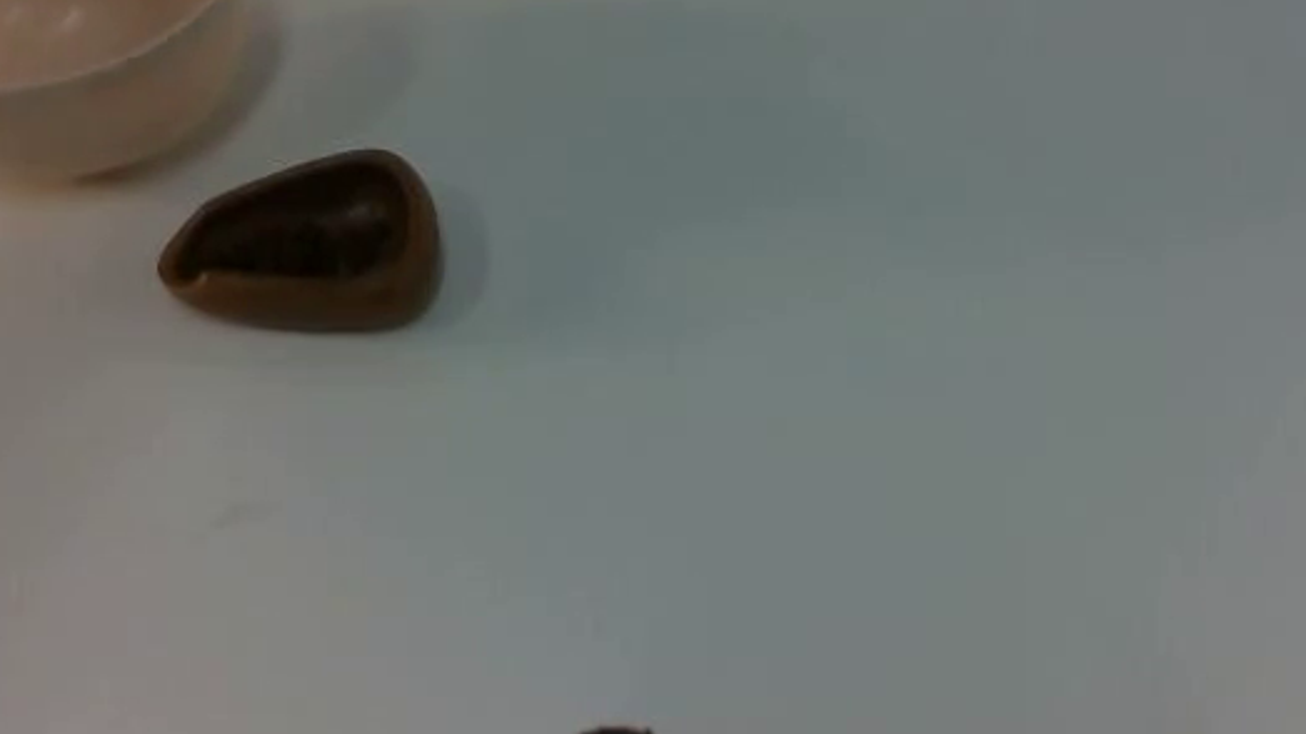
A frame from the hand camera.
Operator: Measuring sideways from the beige bowl located at <86, 16>, which edge of the frame, left or right, could a ruler reach only in the longest distance?
Robot: right
Operator: For someone facing the lens head-on, which arm, right or left, could reach the beige bowl located at <86, 16> without crossing their body?
Robot: right
